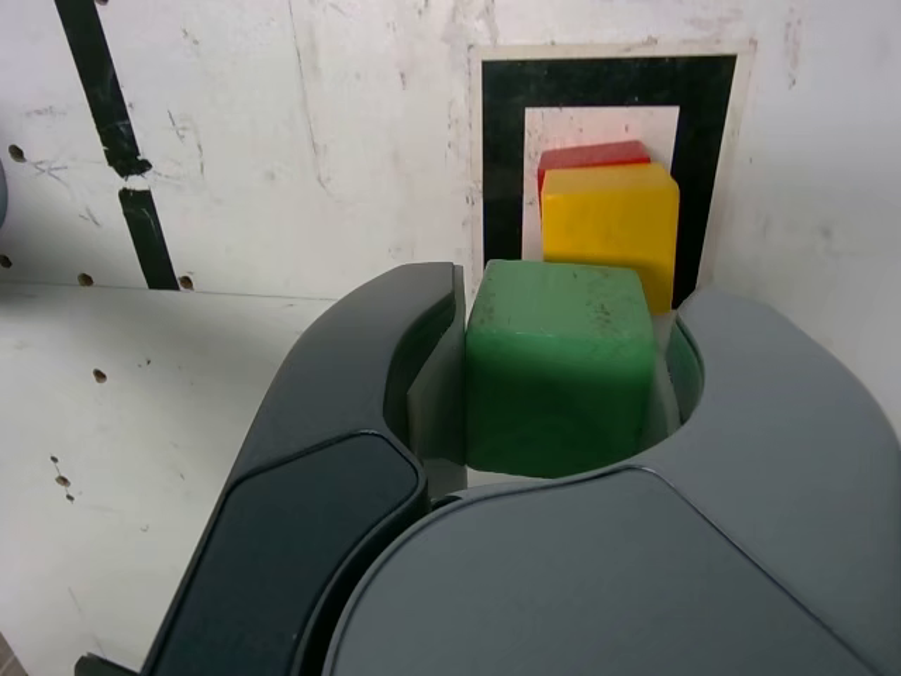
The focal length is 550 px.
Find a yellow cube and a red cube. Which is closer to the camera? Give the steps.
Yellow cube: at (611, 226), depth ~ 16.1 cm
Red cube: at (590, 155), depth ~ 20.7 cm
Depths: 16.1 < 20.7
Closer to the camera: yellow cube
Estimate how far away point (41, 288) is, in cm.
31.9
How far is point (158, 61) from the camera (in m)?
0.245
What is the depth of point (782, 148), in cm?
21.4
